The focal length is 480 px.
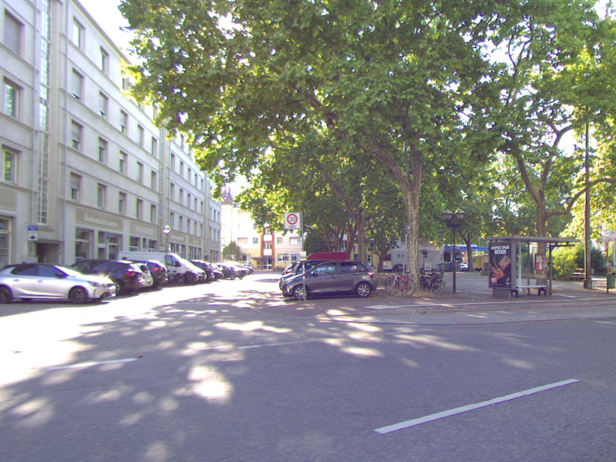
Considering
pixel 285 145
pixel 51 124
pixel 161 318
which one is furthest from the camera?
pixel 285 145

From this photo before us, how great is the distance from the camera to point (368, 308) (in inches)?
529

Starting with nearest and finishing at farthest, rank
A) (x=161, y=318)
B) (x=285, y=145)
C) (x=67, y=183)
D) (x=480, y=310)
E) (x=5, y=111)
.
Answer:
(x=161, y=318) < (x=480, y=310) < (x=5, y=111) < (x=67, y=183) < (x=285, y=145)

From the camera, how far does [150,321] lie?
424 inches

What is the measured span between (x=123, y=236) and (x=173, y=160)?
17.3m

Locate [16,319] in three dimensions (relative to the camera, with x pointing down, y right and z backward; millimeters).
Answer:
(2110, -7105, -12769)

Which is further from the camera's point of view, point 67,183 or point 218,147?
point 218,147

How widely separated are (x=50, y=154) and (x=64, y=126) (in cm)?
214

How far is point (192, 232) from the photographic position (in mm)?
64006

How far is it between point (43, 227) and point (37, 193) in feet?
5.78

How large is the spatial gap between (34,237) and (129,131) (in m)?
17.6

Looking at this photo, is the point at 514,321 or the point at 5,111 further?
the point at 5,111

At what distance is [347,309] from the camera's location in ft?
43.3

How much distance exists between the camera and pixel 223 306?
48.1 feet

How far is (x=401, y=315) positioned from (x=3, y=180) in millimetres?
20692

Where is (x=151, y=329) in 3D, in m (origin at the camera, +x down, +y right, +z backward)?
(1.87, -3.02, -9.82)

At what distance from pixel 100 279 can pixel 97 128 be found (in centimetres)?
1918

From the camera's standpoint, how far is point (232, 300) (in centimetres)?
1787

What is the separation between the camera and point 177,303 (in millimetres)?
15990

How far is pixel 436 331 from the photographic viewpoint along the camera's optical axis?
30.1 feet

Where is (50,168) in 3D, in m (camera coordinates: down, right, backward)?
(-3.26, -14.09, -28.77)

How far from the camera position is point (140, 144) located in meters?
43.8

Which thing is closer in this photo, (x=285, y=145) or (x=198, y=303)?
(x=198, y=303)
